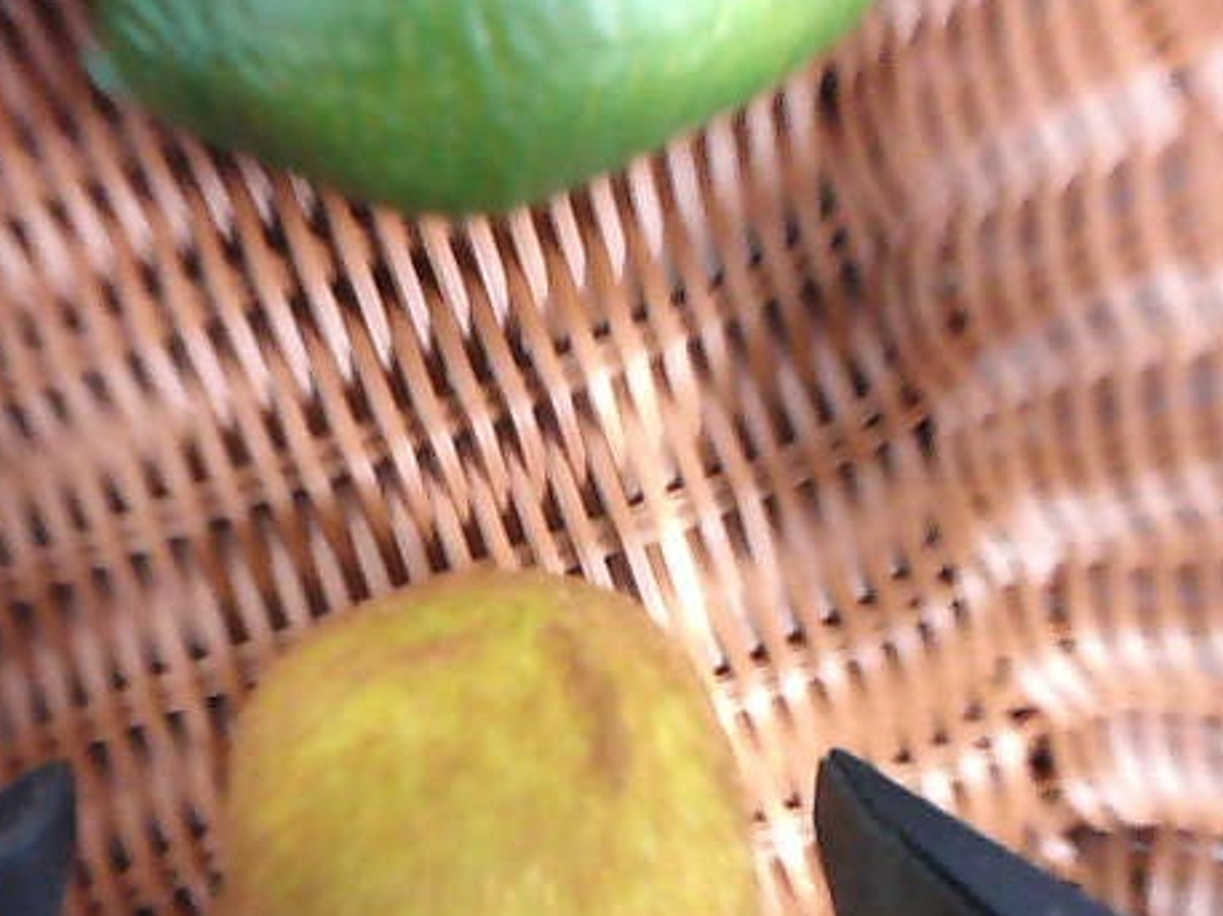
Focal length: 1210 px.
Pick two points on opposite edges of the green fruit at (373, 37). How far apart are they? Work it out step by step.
Actual size ≈ 7.1 cm
Edges: (92, 37), (839, 37)
Size in the image = 839 − 92 = 747 px
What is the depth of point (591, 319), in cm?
15.1
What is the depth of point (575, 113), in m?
0.110
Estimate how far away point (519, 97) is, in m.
0.107
